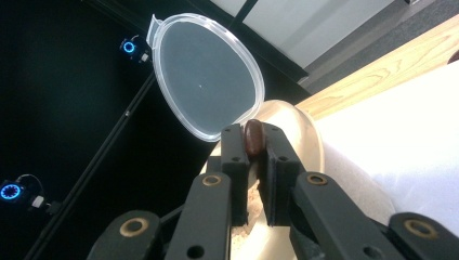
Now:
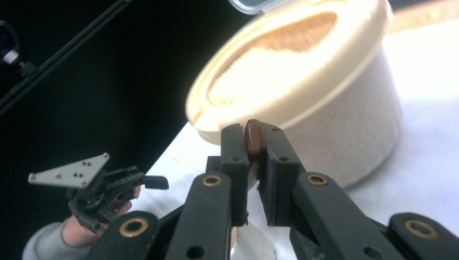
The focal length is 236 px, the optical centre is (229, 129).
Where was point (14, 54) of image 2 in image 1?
[40, 199]
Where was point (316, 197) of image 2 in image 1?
on the gripper
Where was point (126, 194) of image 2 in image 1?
out of view
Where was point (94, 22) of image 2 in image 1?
[103, 144]
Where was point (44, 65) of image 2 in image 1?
[67, 199]
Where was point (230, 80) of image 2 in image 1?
hidden
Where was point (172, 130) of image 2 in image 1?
hidden
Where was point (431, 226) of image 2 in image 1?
on the gripper
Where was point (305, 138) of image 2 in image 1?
out of view
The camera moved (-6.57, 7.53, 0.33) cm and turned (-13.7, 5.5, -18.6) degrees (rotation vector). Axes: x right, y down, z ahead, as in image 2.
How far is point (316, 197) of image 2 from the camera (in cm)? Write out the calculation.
In image 1: it moves with the camera, so can't triangulate
Depth: about 6.3 cm
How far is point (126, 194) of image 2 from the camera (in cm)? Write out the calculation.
In image 1: out of view, so can't triangulate
Depth: about 37.2 cm
